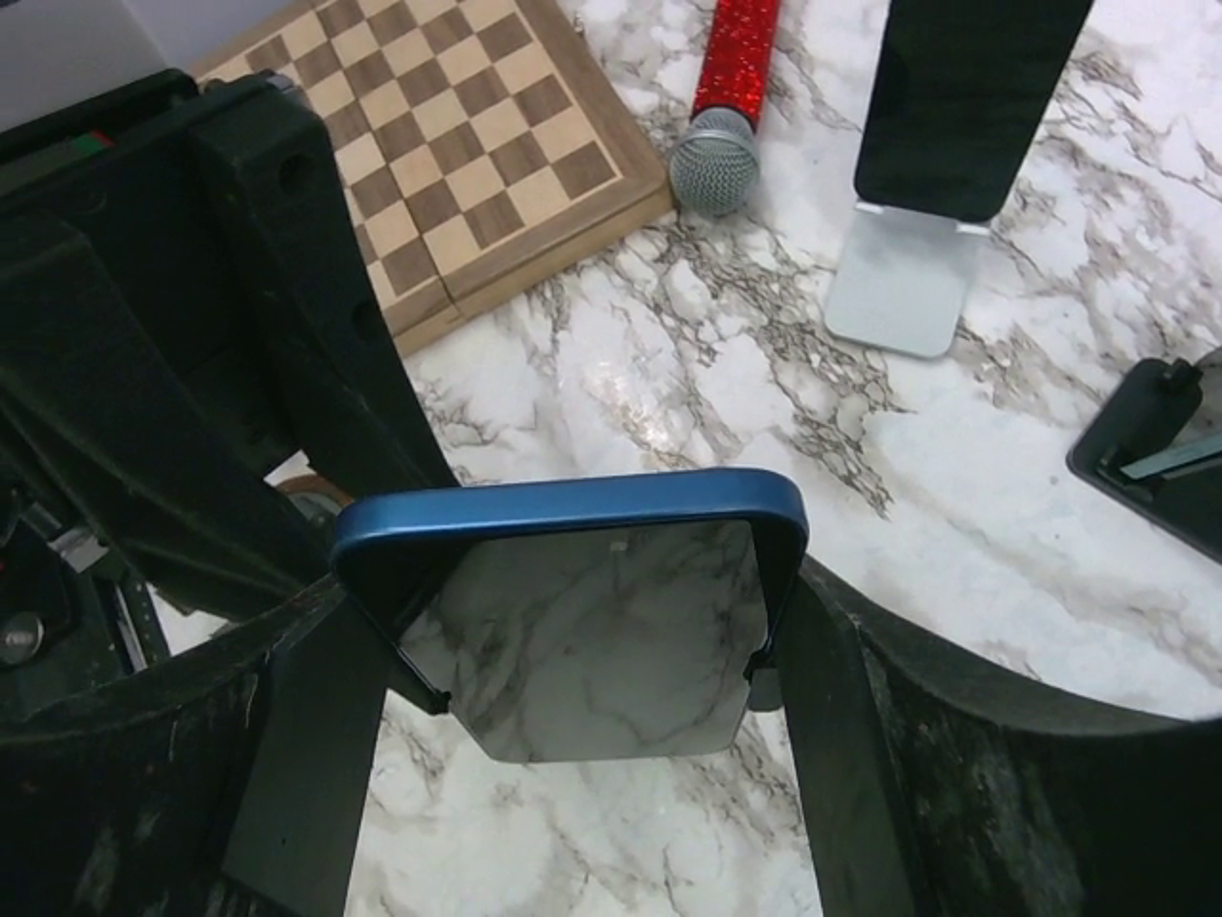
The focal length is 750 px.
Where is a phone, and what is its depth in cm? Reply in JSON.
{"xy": [969, 67], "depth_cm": 30.6}
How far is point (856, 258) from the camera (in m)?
0.410
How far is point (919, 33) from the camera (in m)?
0.303
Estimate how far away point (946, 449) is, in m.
0.378
